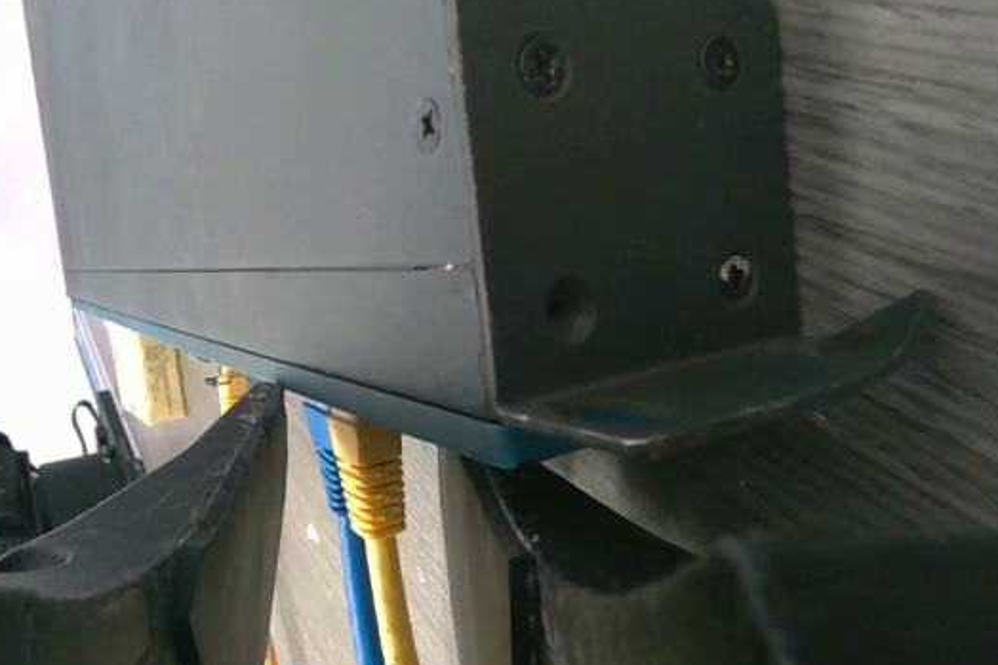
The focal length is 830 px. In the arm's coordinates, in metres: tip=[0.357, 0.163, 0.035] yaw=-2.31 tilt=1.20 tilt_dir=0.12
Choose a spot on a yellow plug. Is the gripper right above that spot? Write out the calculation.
Yellow plug: pixel (370, 477)
Spot straight below the gripper: (360, 405)
Gap right in the image ≈ 0.009 m
Gap up in the image ≈ -0.010 m
Image right, in the arm's axes = (cos(yaw), sin(yaw)) = (cos(-2.31), sin(-2.31)) = (-0.674, -0.739)
Image up, in the arm's axes = (-sin(yaw), cos(yaw)) = (0.739, -0.674)
Move = gap right × image right + gap up × image up = 0.009 × (-0.674, -0.739) + (-0.010) × (0.739, -0.674) = (-0.013, 0.000) m
Goal = tip + move = (0.357, 0.163) + (-0.013, 0.000) = (0.344, 0.163) m
Length of the move = √((-0.013)² + 0.000²) = 0.013 m
Lined up (within 0.02 m)? 0.013 < 0.02, so yes
